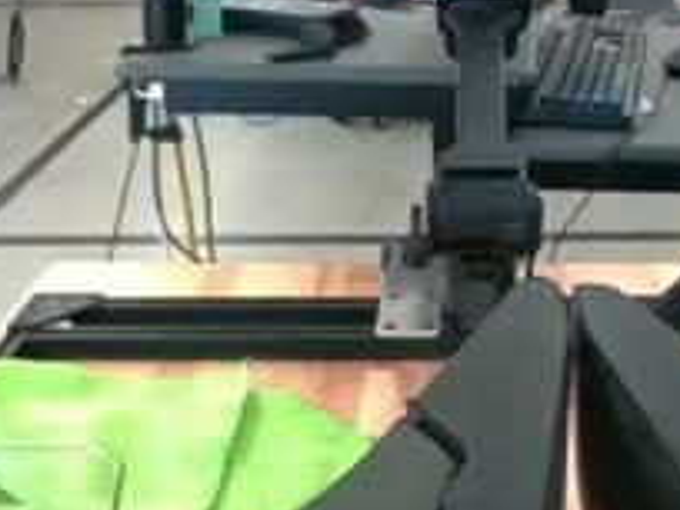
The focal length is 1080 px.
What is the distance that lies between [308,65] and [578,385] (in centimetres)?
99.7

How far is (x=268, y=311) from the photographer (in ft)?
2.795

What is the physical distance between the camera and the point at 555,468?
0.069 meters

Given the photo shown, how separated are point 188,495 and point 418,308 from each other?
0.252m

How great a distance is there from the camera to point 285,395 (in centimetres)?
75.0

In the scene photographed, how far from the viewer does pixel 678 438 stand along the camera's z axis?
0.071 meters

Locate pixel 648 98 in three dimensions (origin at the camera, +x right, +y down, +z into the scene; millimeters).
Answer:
(332, -168, 1123)

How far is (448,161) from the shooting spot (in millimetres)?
787

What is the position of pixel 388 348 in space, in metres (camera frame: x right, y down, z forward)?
(0.038, 0.066, 0.799)

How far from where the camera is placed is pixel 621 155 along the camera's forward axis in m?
0.990

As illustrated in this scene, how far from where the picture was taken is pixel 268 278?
911 millimetres

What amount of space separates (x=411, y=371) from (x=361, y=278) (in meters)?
0.141

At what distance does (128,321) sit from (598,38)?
0.698 metres

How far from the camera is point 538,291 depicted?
10.3 centimetres

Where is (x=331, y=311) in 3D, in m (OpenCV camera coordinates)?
(-0.004, 0.042, 0.843)

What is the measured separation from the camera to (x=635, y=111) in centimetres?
106.7
